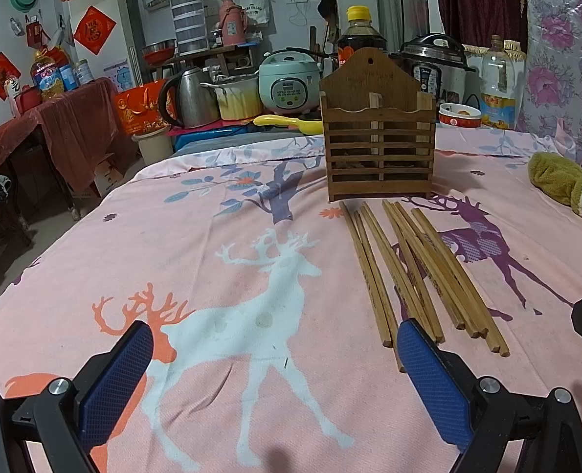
From the look of it, the point at (64, 153) is 126.5 centimeters from the camera.
The scene depth at the point at (382, 246) is 28.0 centimeters.
The point at (384, 24) sits deeper in the scene than the point at (392, 100), by 141.6 centimeters.
For the point at (504, 239) versus the point at (369, 123), the deeper object is the point at (369, 123).
The estimated depth of the point at (257, 51) from the camera is 202.1 centimeters.
Measured point to point, the point at (369, 123) and the point at (64, 153) are 165.6 centimeters apart.
distance from the point at (504, 239) to the point at (382, 246) is roughly 14.6 centimeters
